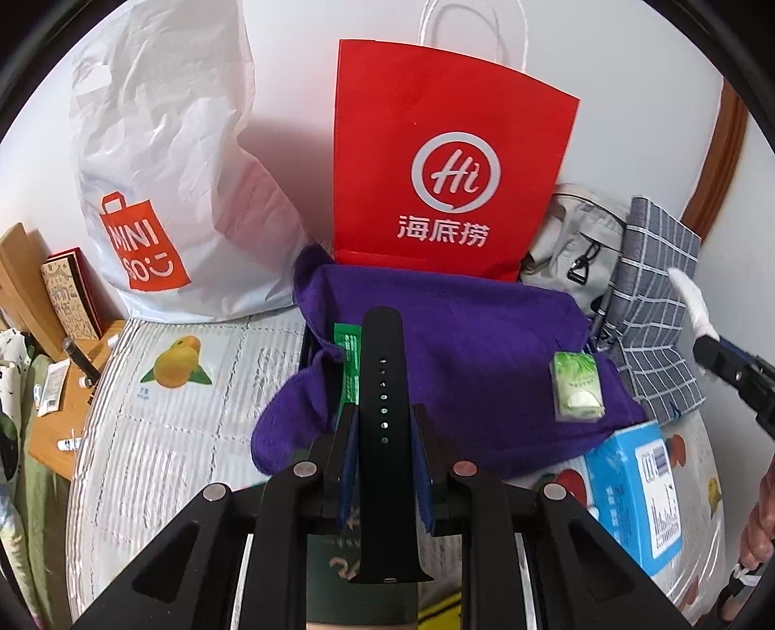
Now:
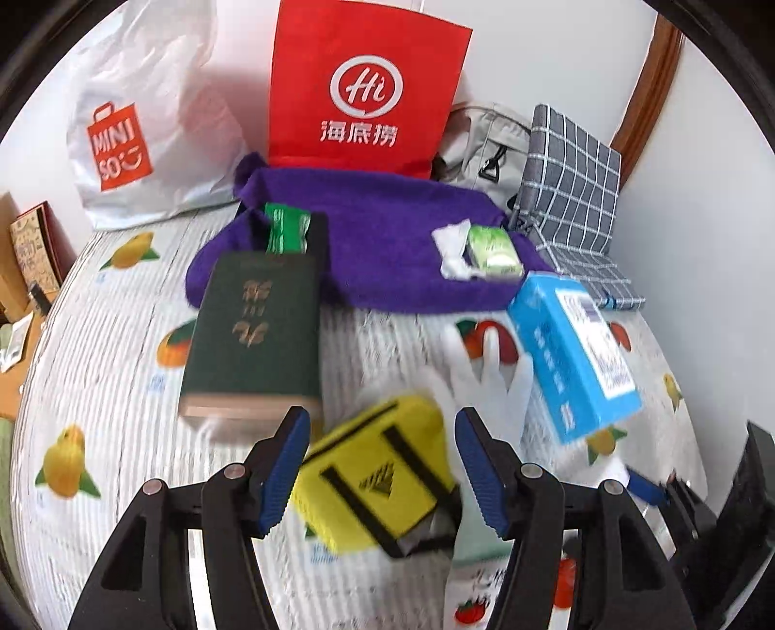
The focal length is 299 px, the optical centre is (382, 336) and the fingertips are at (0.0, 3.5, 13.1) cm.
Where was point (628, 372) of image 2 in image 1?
[678, 519]
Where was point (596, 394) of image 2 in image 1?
[647, 554]
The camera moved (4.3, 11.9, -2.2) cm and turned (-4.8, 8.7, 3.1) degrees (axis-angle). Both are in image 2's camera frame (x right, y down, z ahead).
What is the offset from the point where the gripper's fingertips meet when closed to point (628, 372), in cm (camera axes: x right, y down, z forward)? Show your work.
Same point in image 1: (678, 519)
Lens distortion: too large to triangulate
Depth ≈ 21.3 cm
Right of the camera ≈ 23.6 cm
Down from the camera ≈ 3.5 cm
From the fingertips = (right, down, depth) − fingertips = (23.6, 3.5, 21.3) − (0.0, 3.5, 13.1) = (23.6, 0.0, 8.2) cm
Between the fingers? no
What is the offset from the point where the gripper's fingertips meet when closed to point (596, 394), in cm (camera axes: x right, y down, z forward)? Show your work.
Same point in image 1: (647, 554)
Lens distortion: too large to triangulate
Depth ≈ 19.0 cm
Right of the camera ≈ 17.1 cm
Down from the camera ≈ 4.6 cm
From the fingertips = (right, down, depth) − fingertips = (17.1, 4.6, 19.0) − (0.0, 3.5, 13.1) = (17.1, 1.1, 5.9) cm
Between the fingers? no
